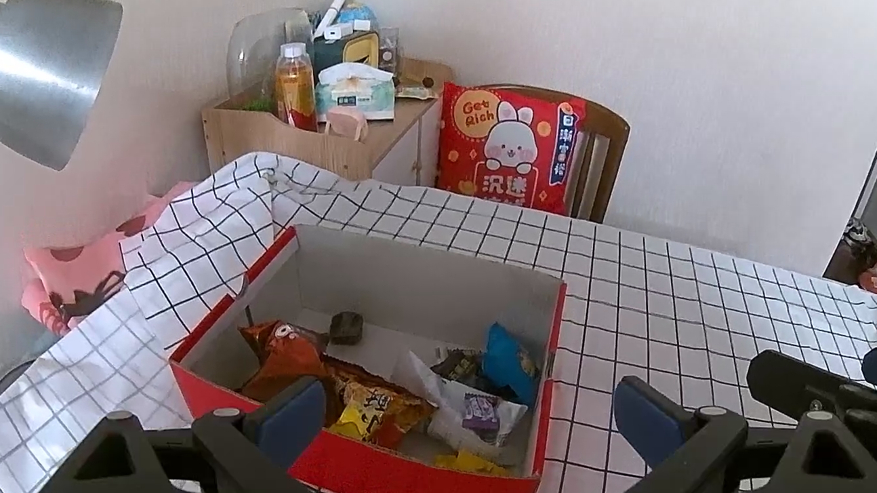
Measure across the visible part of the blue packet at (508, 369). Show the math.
Physical span ≈ 4.1 cm
Edge pixels: (495, 384), (526, 351)
Span in the image = √((526 − 495)² + (384 − 351)²) = 45 px
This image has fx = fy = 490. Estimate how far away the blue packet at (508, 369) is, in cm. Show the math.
Distance from the camera = focal length × physical span / span in the image = 490 × 4.1 / 45 = 44.6 cm
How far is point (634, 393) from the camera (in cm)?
12.8
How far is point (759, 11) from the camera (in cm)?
97.0
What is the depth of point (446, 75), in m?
1.218
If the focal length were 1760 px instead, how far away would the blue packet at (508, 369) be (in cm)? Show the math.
Distance from the camera = focal length × physical span / span in the image = 1760 × 4.1 / 45 = 160.4 cm
